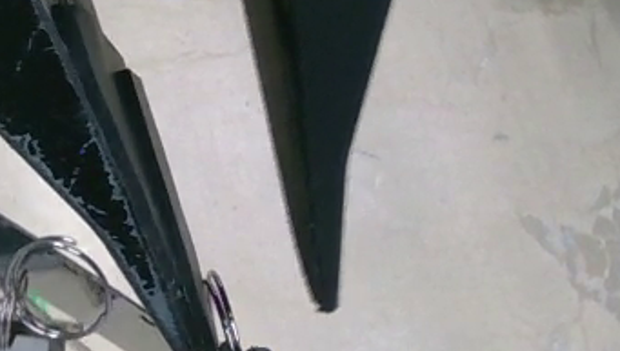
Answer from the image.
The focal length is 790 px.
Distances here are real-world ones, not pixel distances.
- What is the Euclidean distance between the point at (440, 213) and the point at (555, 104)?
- Roughly 4.8 inches.
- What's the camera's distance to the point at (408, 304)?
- Roughly 18.5 inches.
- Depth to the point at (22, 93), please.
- Roughly 3.8 inches.
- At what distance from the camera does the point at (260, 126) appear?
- Roughly 19.0 inches.
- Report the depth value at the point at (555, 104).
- Roughly 21.4 inches.
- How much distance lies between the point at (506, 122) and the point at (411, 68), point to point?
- Roughly 2.8 inches.
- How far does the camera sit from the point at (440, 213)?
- Roughly 19.5 inches.
